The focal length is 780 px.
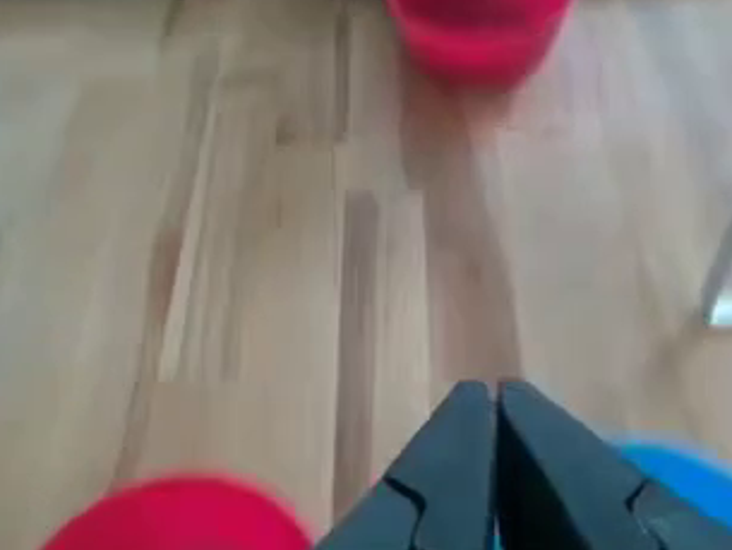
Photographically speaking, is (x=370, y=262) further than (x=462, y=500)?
Yes

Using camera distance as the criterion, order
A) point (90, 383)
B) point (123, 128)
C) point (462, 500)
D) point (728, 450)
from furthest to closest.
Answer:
point (123, 128)
point (90, 383)
point (728, 450)
point (462, 500)

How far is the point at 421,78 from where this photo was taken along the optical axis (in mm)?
504

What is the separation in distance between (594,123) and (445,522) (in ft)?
1.415

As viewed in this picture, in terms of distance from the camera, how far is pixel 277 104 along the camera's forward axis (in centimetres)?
50.3

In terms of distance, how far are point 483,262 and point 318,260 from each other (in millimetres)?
87

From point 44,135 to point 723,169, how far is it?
40.4 cm

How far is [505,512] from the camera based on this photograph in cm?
9.0

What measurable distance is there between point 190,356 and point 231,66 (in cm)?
22.1

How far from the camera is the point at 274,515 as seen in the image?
0.993 ft

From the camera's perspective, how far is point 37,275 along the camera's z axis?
43.8cm

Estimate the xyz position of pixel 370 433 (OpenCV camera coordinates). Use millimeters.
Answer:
(3, 72, 361)

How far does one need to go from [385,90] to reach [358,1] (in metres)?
0.096

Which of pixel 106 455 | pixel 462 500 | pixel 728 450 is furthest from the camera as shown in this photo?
pixel 106 455

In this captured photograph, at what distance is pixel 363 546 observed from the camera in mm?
64

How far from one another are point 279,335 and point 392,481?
0.326m

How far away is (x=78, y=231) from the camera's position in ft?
1.490

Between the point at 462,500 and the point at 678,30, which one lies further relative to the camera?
the point at 678,30

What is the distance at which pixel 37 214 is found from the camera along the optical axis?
18.31 inches

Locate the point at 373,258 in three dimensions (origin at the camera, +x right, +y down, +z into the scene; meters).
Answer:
(0.005, -0.009, 0.422)

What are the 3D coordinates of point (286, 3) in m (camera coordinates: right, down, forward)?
(-0.054, -0.190, 0.567)

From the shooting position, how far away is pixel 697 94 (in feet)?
1.541

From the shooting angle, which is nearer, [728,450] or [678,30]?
[728,450]
